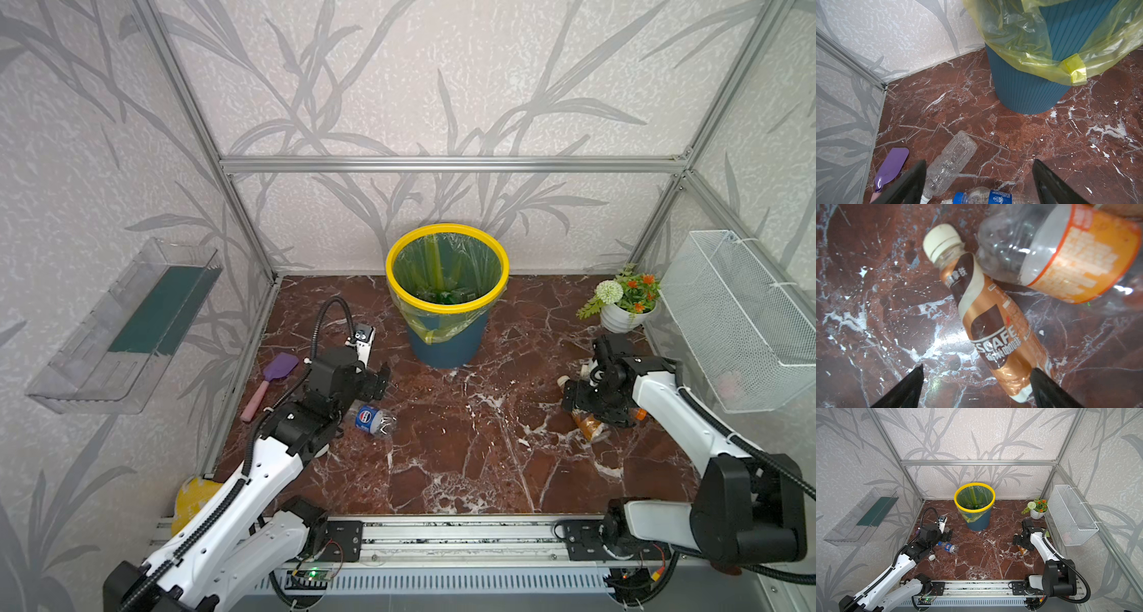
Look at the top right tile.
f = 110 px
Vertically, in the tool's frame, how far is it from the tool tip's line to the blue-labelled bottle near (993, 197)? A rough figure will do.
down 15 cm
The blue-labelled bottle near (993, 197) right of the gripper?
yep
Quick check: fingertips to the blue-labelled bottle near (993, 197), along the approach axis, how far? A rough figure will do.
~5 cm
